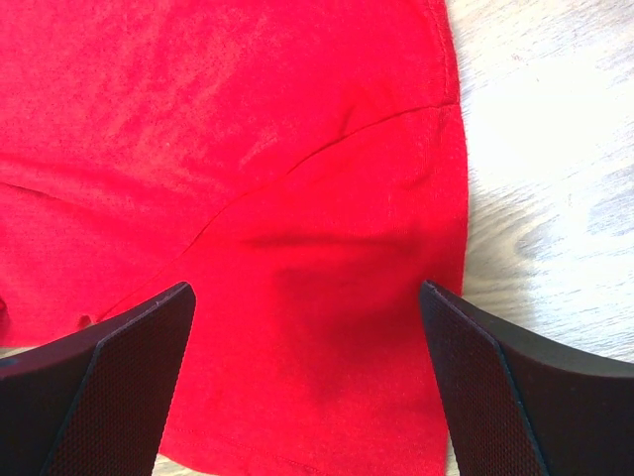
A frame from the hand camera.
[request] Distance between end-effector fingertips and the red cloth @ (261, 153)?
[reply] 0.068 metres
